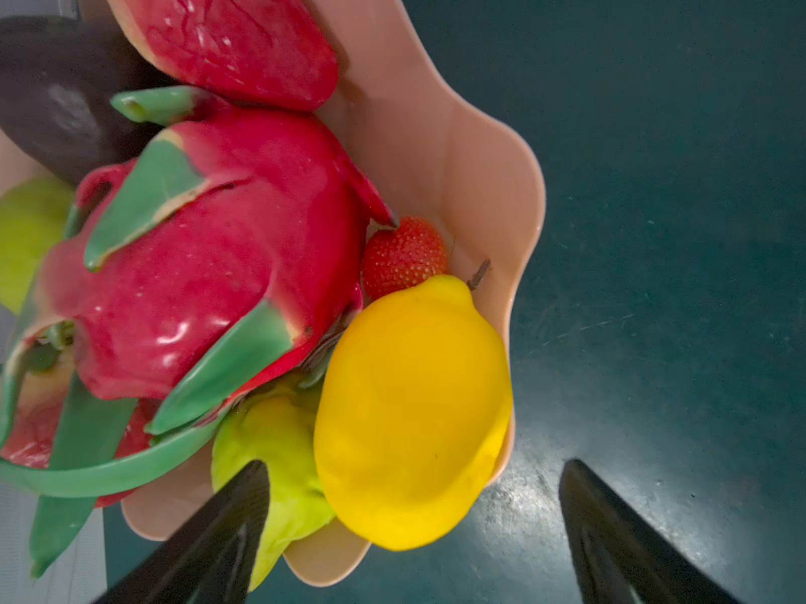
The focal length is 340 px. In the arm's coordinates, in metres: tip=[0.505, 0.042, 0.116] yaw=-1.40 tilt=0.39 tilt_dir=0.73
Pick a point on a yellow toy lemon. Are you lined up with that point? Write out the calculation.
Yellow toy lemon: at (411, 413)
Where the gripper would land: (415, 481)
Gap right in the image: about -0.002 m
Gap up in the image: about 0.019 m
Image right, in the arm's axes = (cos(yaw), sin(yaw)) = (cos(-1.40), sin(-1.40)) = (0.170, -0.985)
Image up, in the arm's axes = (-sin(yaw), cos(yaw)) = (0.985, 0.170)
Move = gap right * image right + gap up * image up = -0.002 * (0.170, -0.985) + 0.019 * (0.985, 0.170) = (0.018, 0.005) m
Goal = tip + move = (0.505, 0.042) + (0.018, 0.005) = (0.523, 0.047) m
Length of the move = sqrt(0.018^2 + 0.005^2) = 0.019 m
Lined up (within 0.02 m)? 0.019 < 0.02, so yes
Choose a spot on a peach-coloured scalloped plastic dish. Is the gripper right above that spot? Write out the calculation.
Peach-coloured scalloped plastic dish: at (438, 156)
Where the gripper would land: (415, 481)
Gap right in the image: about -0.002 m
Gap up in the image: about 0.098 m
Image right, in the arm's axes = (cos(yaw), sin(yaw)) = (cos(-1.40), sin(-1.40)) = (0.170, -0.985)
Image up, in the arm's axes = (-sin(yaw), cos(yaw)) = (0.985, 0.170)
Move = gap right * image right + gap up * image up = -0.002 * (0.170, -0.985) + 0.098 * (0.985, 0.170) = (0.096, 0.019) m
Goal = tip + move = (0.505, 0.042) + (0.096, 0.019) = (0.601, 0.061) m
Length of the move = sqrt(0.096^2 + 0.019^2) = 0.098 m
Lined up (within 0.02 m)? 0.098 >= 0.02, so no
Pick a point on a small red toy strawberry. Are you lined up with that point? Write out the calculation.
Small red toy strawberry: at (404, 255)
Where the gripper would land: (415, 481)
Gap right in the image: about -0.013 m
Gap up in the image: about 0.059 m
Image right, in the arm's axes = (cos(yaw), sin(yaw)) = (cos(-1.40), sin(-1.40)) = (0.170, -0.985)
Image up, in the arm's axes = (-sin(yaw), cos(yaw)) = (0.985, 0.170)
Move = gap right * image right + gap up * image up = -0.013 * (0.170, -0.985) + 0.059 * (0.985, 0.170) = (0.056, 0.023) m
Goal = tip + move = (0.505, 0.042) + (0.056, 0.023) = (0.561, 0.065) m
Length of the move = sqrt(0.056^2 + 0.023^2) = 0.061 m
Lined up (within 0.02 m)? 0.061 >= 0.02, so no
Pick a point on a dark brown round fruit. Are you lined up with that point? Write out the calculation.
Dark brown round fruit: at (50, 94)
Where the gripper would land: (415, 481)
Gap right in the image: about -0.130 m
Gap up in the image: about 0.111 m
Image right, in the arm's axes = (cos(yaw), sin(yaw)) = (cos(-1.40), sin(-1.40)) = (0.170, -0.985)
Image up, in the arm's axes = (-sin(yaw), cos(yaw)) = (0.985, 0.170)
Move = gap right * image right + gap up * image up = -0.130 * (0.170, -0.985) + 0.111 * (0.985, 0.170) = (0.087, 0.147) m
Goal = tip + move = (0.505, 0.042) + (0.087, 0.147) = (0.592, 0.189) m
Length of the move = sqrt(0.087^2 + 0.147^2) = 0.171 m
Lined up (within 0.02 m)? 0.171 >= 0.02, so no
